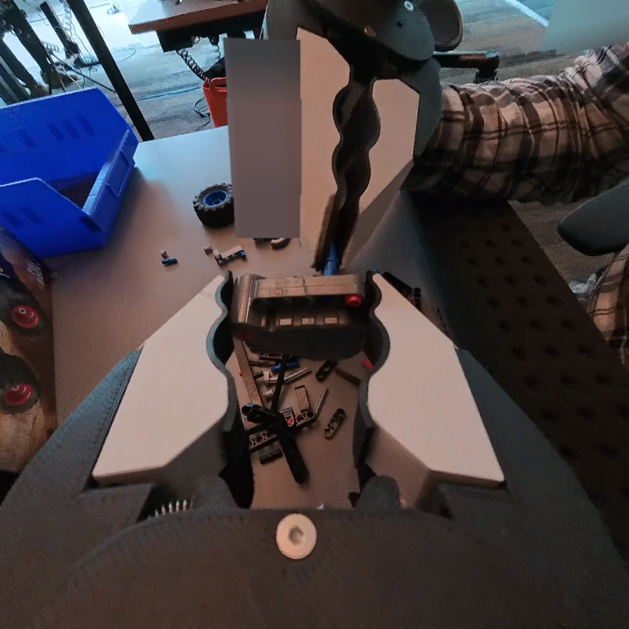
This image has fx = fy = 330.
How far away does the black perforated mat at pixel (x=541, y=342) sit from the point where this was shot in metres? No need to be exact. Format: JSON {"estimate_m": 0.24}
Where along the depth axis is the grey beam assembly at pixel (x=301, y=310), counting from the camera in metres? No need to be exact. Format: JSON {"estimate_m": 0.12}
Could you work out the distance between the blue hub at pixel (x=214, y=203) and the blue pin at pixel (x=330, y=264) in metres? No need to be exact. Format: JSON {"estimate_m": 0.31}
